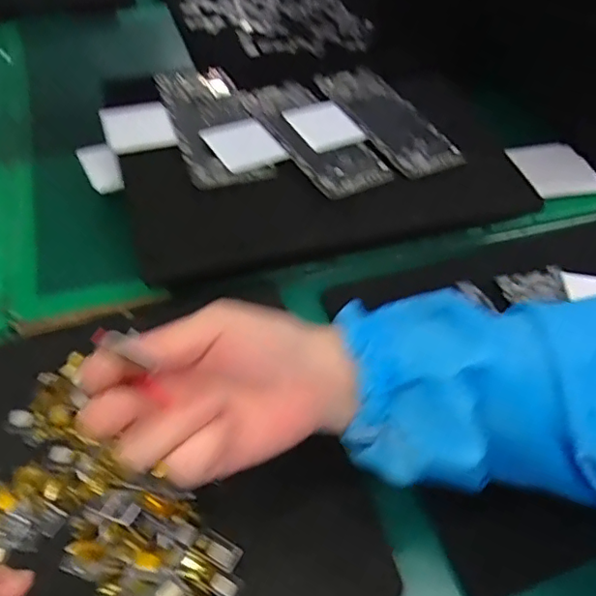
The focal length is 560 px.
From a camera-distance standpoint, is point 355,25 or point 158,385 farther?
point 355,25

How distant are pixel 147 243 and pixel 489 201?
309mm

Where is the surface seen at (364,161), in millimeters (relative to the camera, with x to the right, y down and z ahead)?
(58, -121, 495)

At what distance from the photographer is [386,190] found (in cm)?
48.8

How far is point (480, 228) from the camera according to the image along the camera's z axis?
0.52 meters

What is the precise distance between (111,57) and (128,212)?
32.1 cm

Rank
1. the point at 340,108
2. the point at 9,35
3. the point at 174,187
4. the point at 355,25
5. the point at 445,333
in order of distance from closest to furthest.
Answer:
1. the point at 445,333
2. the point at 174,187
3. the point at 340,108
4. the point at 9,35
5. the point at 355,25

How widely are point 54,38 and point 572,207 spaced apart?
63.3 cm

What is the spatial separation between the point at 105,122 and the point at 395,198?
0.27 meters

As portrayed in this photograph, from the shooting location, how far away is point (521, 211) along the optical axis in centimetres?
52.2

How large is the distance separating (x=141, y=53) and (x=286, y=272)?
401mm

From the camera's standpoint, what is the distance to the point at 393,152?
0.50 m

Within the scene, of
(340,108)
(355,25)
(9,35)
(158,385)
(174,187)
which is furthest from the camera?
(355,25)

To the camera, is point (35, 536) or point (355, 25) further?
point (355, 25)

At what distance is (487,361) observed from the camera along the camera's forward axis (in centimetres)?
26.8

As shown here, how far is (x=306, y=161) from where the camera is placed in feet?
1.59

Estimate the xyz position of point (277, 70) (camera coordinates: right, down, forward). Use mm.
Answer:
(-25, -277, 676)

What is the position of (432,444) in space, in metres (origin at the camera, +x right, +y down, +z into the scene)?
(0.065, 0.071, 0.273)

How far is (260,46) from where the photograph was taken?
703 mm

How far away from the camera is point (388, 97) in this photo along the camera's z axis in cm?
56.3

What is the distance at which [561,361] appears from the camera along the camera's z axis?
0.28 metres

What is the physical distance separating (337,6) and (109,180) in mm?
484

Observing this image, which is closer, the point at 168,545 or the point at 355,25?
the point at 168,545
